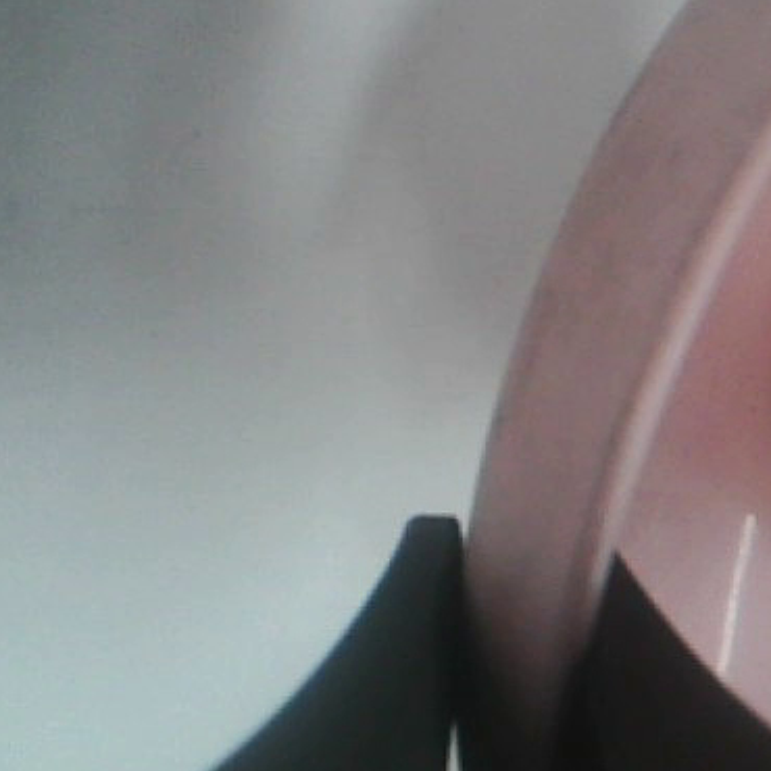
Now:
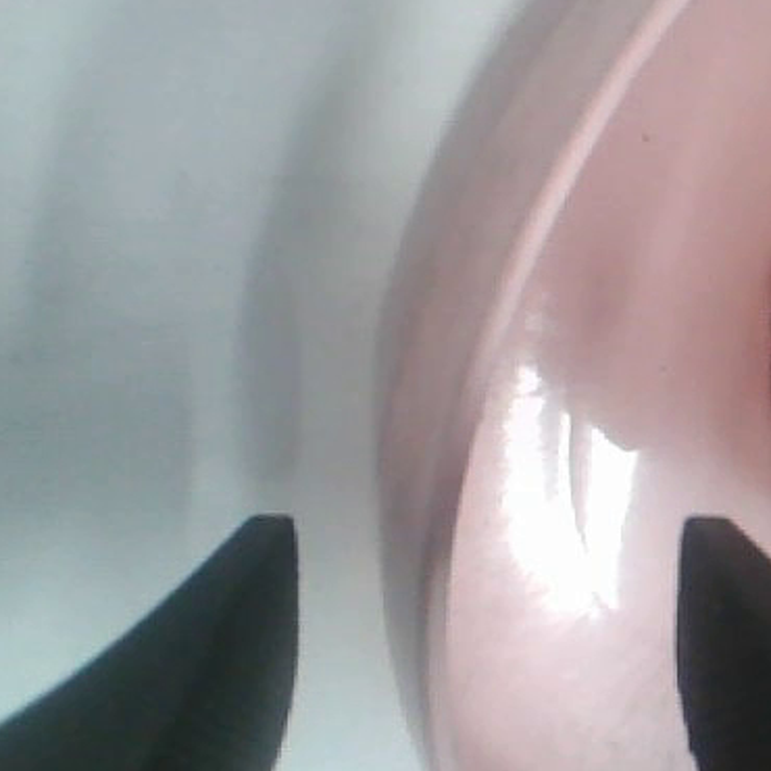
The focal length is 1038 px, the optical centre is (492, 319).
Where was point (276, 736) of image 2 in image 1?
on the gripper
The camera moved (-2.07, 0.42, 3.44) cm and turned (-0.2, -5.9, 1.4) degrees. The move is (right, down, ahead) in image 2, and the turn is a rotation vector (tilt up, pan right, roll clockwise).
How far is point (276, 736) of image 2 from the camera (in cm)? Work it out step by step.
Same point in image 1: it moves with the camera, so can't triangulate
Depth by eye ≈ 10.9 cm
